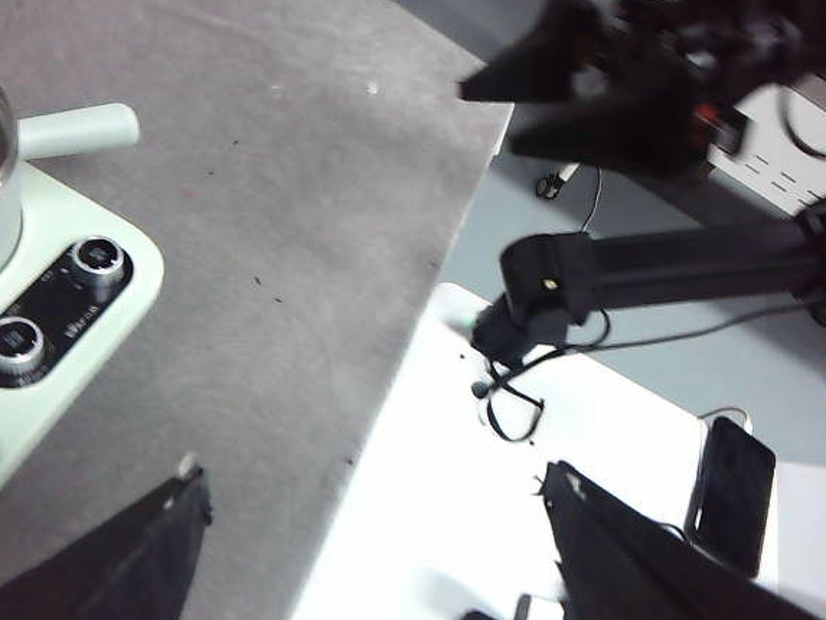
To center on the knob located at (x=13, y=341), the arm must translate left.
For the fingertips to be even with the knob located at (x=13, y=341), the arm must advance 11.0 inches.
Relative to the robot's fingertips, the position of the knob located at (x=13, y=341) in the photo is higher.
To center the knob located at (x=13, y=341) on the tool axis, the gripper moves 9.0 inches to the left and 3.2 inches down.
